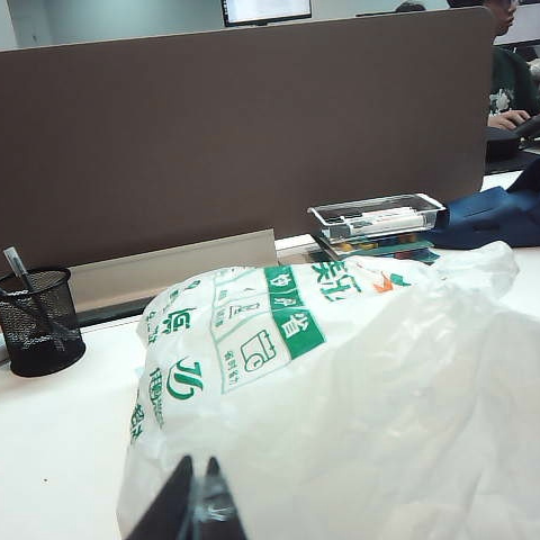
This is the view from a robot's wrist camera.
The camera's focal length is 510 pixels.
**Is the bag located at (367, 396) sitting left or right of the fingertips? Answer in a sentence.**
Compared with the jaws, the bag located at (367, 396) is off to the right.

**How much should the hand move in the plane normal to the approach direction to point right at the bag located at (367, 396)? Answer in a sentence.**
The gripper should go 71 millimetres to the right and 110 millimetres down.

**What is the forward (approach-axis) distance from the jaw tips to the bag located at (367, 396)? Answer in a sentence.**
The forward offset of the bag located at (367, 396) from the gripper's fingertips along the tool axis is 141 millimetres.

